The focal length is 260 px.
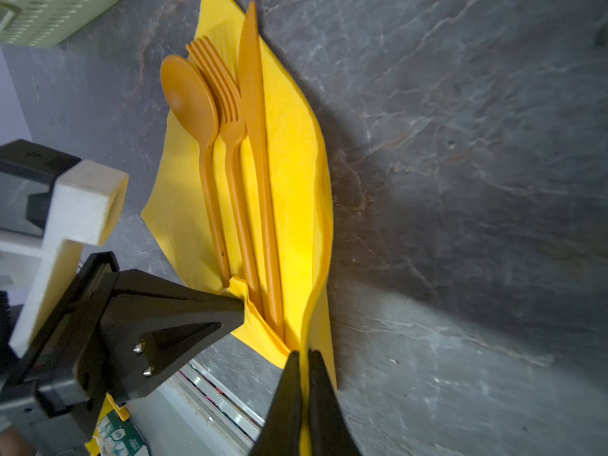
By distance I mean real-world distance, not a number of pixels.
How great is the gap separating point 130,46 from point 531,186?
257mm

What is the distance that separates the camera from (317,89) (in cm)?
11.0

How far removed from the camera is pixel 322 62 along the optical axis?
10.5cm

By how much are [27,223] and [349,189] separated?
0.141 meters

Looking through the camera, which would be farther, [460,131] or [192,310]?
[192,310]

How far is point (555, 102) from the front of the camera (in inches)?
2.76

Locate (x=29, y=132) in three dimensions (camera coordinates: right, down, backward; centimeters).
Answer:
(-52.3, -17.2, -48.0)

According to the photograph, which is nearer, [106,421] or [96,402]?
[96,402]

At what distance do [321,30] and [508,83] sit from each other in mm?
69

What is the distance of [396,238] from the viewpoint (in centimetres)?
10.8

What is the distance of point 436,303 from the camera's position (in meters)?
0.106

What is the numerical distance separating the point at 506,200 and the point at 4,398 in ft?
0.688

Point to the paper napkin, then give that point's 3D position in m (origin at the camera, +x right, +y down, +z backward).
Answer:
[298, 158], at (-0.003, -0.031, -0.122)

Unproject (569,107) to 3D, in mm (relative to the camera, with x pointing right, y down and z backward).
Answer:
(72, -31, -69)

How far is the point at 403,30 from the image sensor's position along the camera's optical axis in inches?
3.36

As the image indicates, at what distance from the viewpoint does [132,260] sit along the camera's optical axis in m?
0.322

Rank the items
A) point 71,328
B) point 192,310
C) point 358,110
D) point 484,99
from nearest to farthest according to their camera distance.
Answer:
point 484,99 < point 358,110 < point 71,328 < point 192,310

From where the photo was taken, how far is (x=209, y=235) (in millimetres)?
189
